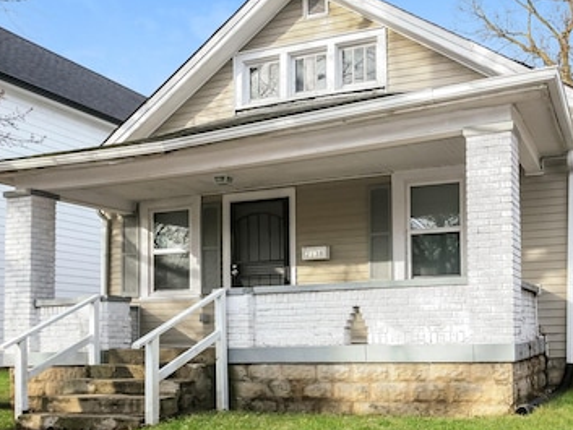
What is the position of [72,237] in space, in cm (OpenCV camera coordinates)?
(-467, 49, 1823)

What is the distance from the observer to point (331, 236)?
37.5 feet

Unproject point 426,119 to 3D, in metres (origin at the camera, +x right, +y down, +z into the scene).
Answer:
(1.42, -0.98, 8.32)

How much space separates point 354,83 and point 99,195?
3993 millimetres

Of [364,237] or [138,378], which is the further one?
[364,237]

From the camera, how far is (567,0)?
24176 mm

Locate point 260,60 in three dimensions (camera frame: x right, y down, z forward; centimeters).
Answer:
(-39, -230, 1219)

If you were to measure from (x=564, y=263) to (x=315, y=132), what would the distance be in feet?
12.6

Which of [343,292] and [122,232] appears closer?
[343,292]

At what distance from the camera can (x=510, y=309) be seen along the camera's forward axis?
7.79m

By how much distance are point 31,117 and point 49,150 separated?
2.52ft

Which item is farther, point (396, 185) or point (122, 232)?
point (122, 232)

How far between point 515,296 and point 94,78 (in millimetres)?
16470

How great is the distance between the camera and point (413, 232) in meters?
10.8

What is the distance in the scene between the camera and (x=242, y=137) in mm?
9109

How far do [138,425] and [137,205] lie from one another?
5254 mm

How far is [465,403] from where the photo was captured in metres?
8.03

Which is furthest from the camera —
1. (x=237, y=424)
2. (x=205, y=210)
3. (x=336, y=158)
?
(x=205, y=210)

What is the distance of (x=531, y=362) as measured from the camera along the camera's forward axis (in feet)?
29.2

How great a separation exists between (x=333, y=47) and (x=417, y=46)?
1264mm

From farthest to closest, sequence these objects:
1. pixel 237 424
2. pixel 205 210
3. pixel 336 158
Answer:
pixel 205 210, pixel 336 158, pixel 237 424

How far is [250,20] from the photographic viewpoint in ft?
38.9

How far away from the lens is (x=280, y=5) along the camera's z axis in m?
12.0
